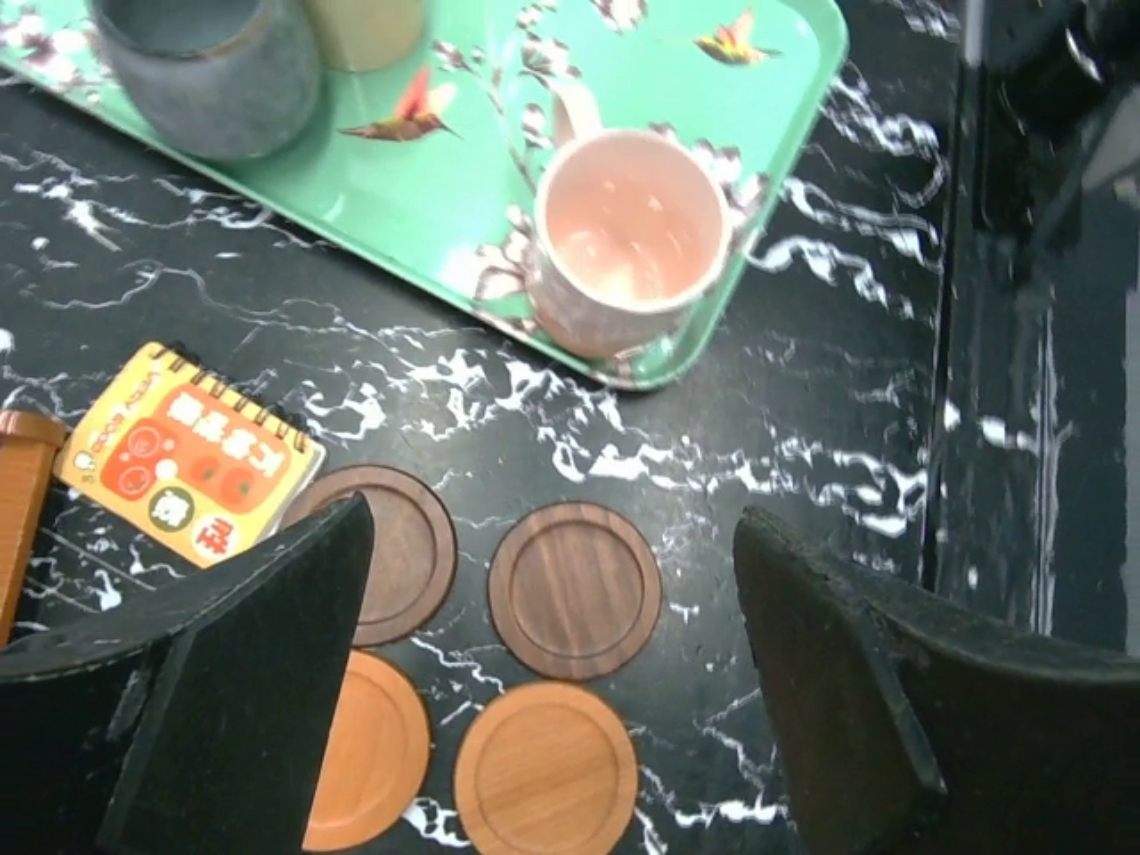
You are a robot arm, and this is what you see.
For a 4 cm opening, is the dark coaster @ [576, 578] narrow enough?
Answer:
no
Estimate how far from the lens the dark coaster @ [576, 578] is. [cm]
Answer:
35.8 cm
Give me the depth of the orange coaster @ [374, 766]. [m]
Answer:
0.327 m
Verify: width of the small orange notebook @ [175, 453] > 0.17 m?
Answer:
no
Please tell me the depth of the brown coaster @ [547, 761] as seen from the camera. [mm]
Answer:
337 mm
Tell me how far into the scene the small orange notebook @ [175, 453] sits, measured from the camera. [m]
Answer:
0.340 m
